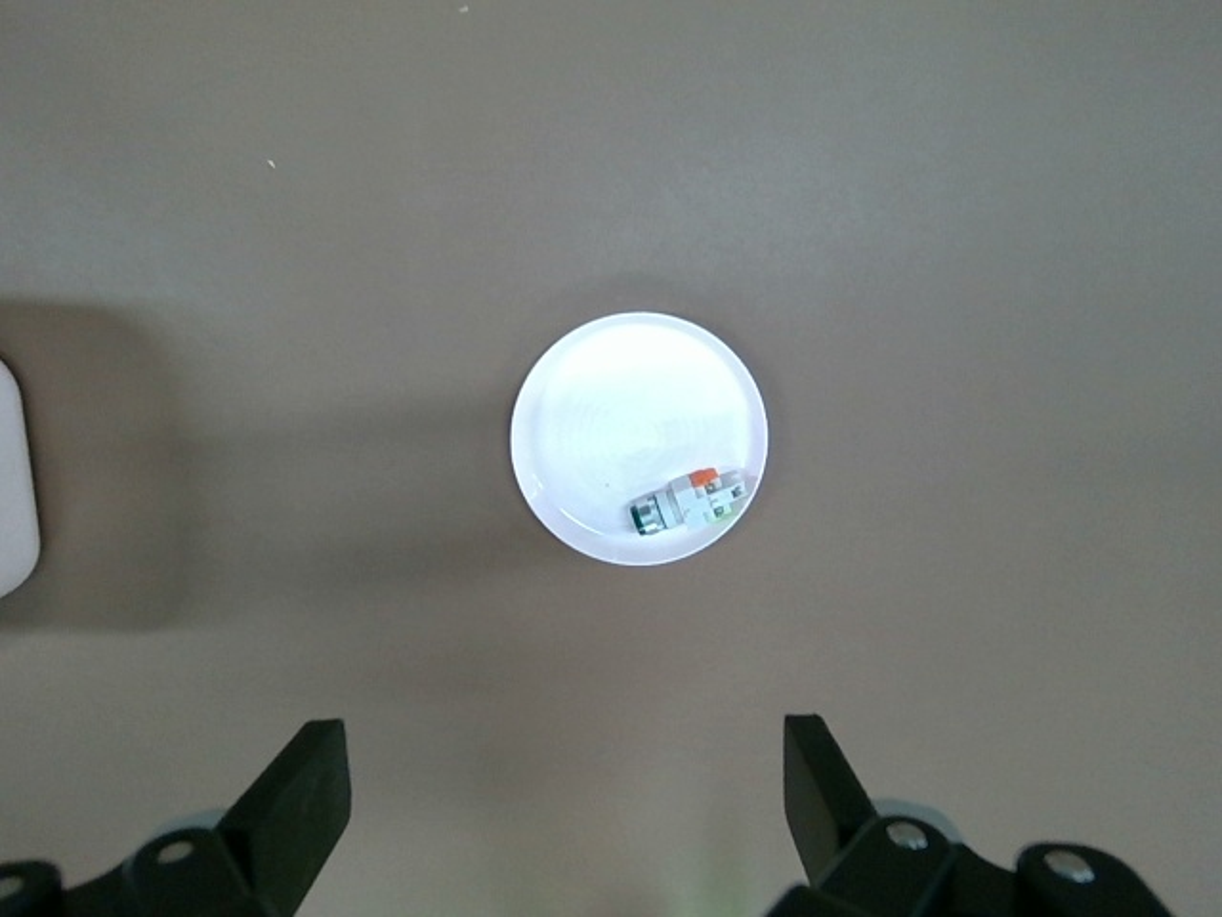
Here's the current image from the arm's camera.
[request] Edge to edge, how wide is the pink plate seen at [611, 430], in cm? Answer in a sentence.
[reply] The breadth of the pink plate seen at [611, 430] is about 18.3 centimeters.
